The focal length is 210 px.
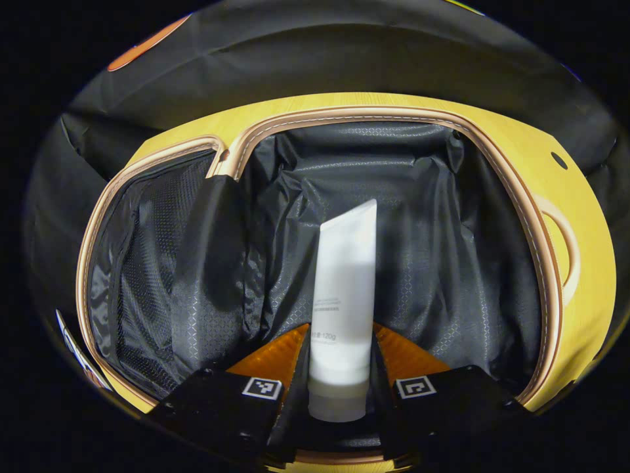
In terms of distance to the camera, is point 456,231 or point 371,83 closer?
point 456,231

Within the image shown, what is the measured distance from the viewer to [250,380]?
0.210ft

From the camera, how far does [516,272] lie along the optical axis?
0.105 metres

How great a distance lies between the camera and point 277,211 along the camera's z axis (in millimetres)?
191

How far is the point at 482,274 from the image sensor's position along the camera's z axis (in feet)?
0.471

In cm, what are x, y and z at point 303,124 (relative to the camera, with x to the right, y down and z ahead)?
(-1.4, -11.6, 16.8)

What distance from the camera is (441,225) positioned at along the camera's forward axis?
6.82 inches

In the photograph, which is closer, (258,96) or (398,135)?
(398,135)

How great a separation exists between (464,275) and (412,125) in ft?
0.552

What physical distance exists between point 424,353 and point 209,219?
16.0cm

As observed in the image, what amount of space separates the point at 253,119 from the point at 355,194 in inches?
10.53

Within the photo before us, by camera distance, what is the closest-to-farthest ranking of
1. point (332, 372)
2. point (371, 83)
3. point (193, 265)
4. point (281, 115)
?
point (332, 372) → point (193, 265) → point (281, 115) → point (371, 83)

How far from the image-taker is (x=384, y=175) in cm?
19.8

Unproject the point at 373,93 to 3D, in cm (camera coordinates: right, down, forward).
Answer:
(9.5, -30.3, 29.4)

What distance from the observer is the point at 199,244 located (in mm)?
122

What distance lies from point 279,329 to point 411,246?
13.8 cm

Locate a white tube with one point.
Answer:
[344,296]

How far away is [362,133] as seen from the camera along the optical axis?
171mm
